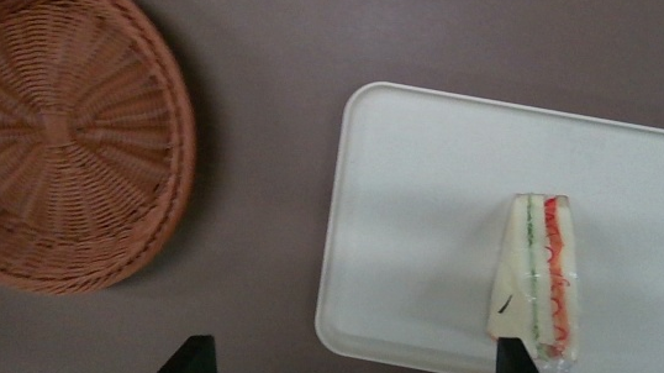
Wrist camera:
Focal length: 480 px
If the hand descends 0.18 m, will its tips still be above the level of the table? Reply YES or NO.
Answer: YES
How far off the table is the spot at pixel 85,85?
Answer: ~0.016 m
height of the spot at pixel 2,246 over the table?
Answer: ~0.029 m
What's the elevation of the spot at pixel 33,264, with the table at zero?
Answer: ~0.035 m
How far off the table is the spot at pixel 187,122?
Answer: ~0.057 m
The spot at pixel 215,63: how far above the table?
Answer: ~0.000 m
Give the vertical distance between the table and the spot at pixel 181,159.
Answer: ~0.053 m
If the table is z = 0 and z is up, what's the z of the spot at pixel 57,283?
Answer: ~0.048 m
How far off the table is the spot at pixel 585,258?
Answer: ~0.000 m
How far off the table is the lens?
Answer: ~0.438 m
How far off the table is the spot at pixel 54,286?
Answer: ~0.049 m
